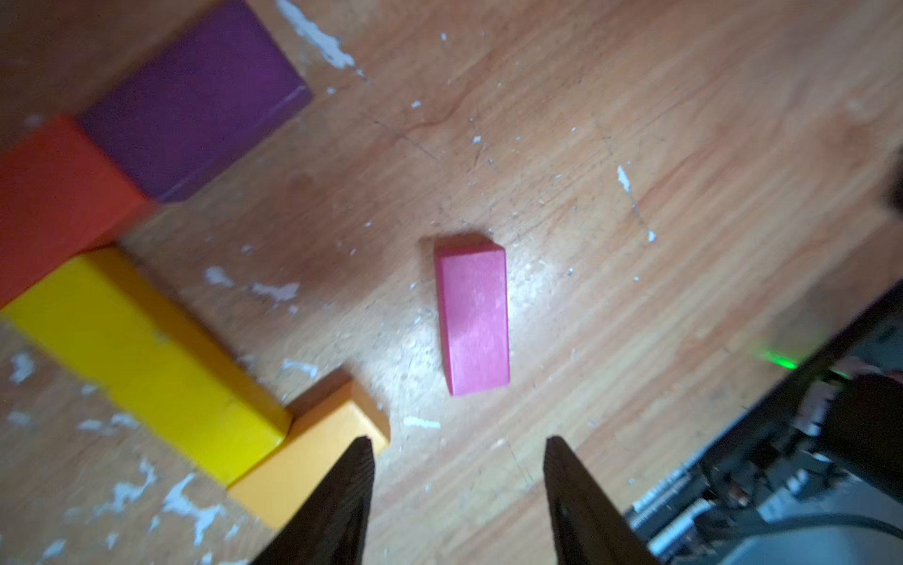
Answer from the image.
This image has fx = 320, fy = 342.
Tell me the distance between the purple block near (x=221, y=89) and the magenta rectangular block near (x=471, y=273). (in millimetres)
101
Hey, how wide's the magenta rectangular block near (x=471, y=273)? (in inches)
1.1
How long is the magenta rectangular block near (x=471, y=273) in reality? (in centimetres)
6.0
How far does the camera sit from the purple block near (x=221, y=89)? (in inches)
3.9
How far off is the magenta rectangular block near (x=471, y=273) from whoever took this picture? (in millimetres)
126
